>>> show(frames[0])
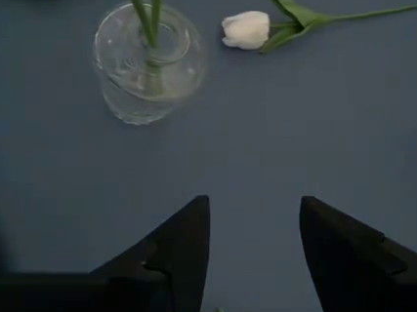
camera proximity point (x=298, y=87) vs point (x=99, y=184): point (x=99, y=184)
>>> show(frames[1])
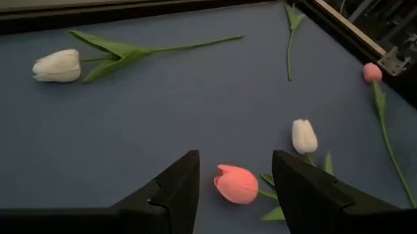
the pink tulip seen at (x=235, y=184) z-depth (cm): 22
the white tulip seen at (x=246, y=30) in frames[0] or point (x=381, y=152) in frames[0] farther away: point (x=381, y=152) in frames[0]
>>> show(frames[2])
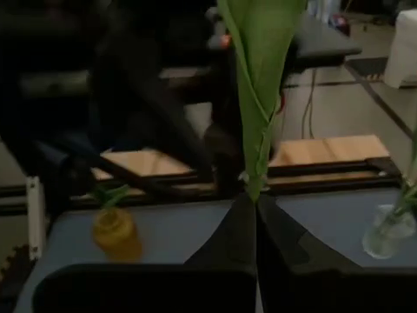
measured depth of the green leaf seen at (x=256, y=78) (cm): 9
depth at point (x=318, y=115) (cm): 221
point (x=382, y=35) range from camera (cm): 334
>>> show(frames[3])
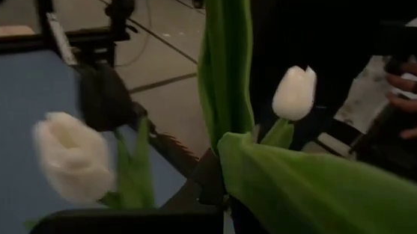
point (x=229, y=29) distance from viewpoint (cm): 9
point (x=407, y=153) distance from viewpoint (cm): 43
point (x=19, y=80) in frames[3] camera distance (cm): 59
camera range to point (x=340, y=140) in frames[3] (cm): 239
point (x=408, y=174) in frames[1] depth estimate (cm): 36
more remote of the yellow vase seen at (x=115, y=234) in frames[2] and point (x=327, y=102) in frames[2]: point (x=327, y=102) in frames[2]
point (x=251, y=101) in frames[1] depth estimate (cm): 34
